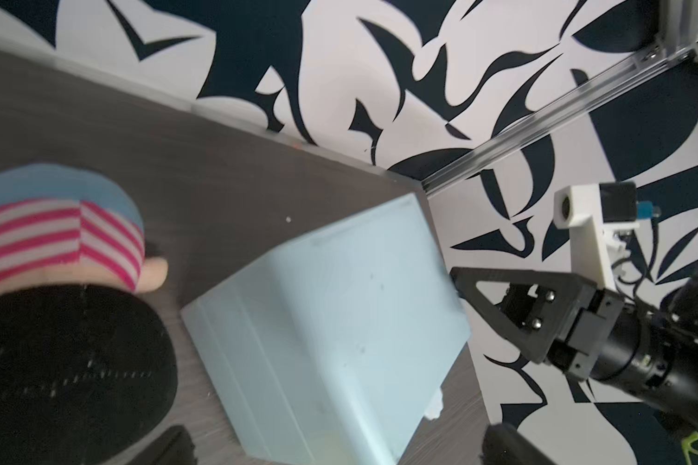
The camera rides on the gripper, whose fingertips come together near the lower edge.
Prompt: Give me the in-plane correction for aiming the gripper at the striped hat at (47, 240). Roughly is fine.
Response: 16 cm to the left, then 2 cm up

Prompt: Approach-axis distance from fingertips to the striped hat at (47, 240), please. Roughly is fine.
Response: approximately 10 cm

